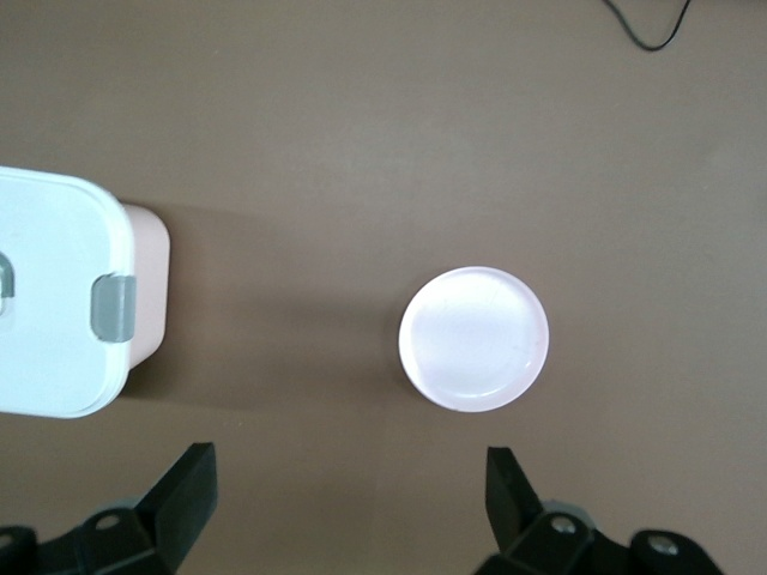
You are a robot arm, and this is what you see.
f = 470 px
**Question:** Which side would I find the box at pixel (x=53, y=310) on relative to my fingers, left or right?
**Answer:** Left

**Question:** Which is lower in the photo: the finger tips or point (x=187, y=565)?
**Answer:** Point (x=187, y=565)

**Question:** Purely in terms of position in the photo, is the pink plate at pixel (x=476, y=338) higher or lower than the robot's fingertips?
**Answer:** Higher

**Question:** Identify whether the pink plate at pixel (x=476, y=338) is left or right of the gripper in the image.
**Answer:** Right

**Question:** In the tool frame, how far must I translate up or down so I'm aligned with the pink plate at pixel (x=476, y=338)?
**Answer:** 5.2 centimetres down

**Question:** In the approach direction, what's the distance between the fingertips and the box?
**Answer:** 28.8 centimetres

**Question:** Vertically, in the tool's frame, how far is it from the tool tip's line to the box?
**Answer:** 0.6 centimetres up

